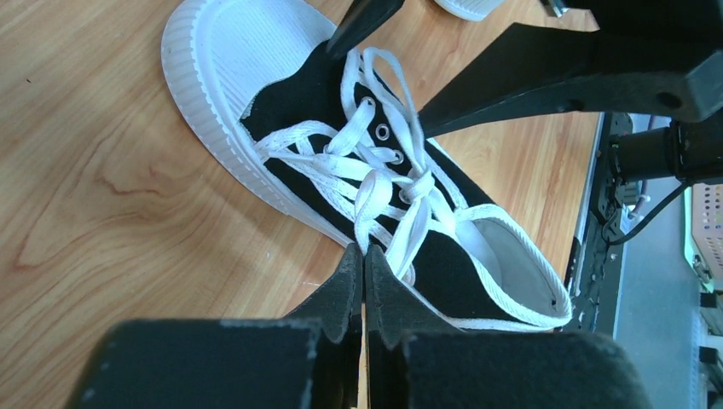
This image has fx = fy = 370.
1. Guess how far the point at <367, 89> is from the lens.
19.0 cm from the camera.
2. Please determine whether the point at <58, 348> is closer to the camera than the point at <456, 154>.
Yes
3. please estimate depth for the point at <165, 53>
Around 15.0 cm.
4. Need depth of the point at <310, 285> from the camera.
Its depth is about 20.4 cm.
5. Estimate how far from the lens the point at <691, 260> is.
It's about 69.6 cm away.
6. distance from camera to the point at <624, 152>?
Maybe 46.5 cm.
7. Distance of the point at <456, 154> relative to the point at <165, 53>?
roughly 21.2 cm
